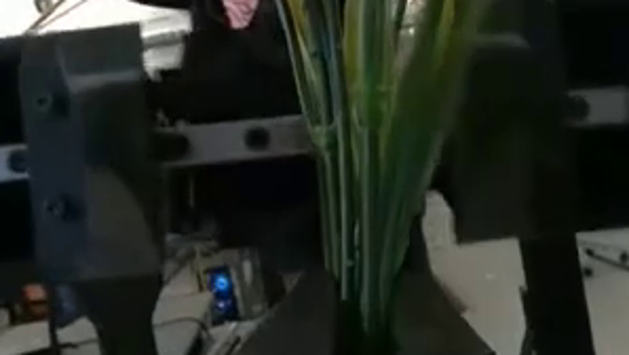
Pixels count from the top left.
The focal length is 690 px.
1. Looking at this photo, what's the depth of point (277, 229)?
Approximately 16.2cm
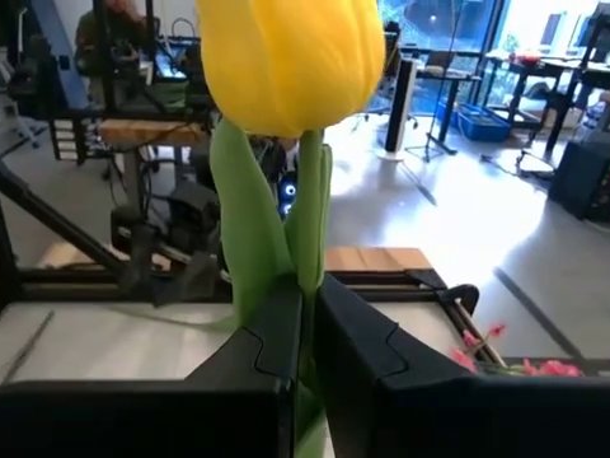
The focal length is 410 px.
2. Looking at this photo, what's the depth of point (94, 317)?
Approximately 64.2cm
